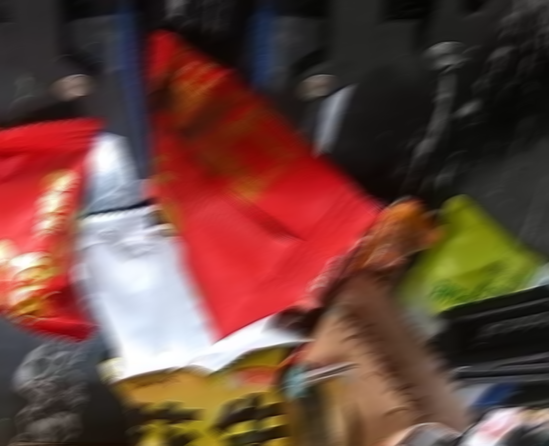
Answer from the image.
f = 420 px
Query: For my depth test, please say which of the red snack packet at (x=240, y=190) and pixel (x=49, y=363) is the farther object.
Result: Pixel (x=49, y=363)
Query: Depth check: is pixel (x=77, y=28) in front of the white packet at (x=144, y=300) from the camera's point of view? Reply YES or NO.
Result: YES
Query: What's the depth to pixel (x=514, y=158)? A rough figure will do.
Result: 7 inches
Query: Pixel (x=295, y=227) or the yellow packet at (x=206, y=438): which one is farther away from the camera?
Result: The yellow packet at (x=206, y=438)
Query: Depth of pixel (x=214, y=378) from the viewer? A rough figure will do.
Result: 6 inches
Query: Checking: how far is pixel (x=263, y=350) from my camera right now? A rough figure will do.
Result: 6 inches
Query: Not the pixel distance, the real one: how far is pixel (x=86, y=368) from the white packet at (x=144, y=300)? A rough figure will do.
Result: 2 inches
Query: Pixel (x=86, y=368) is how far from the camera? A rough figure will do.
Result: 6 inches
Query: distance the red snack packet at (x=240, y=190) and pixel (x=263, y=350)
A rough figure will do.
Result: 4 inches
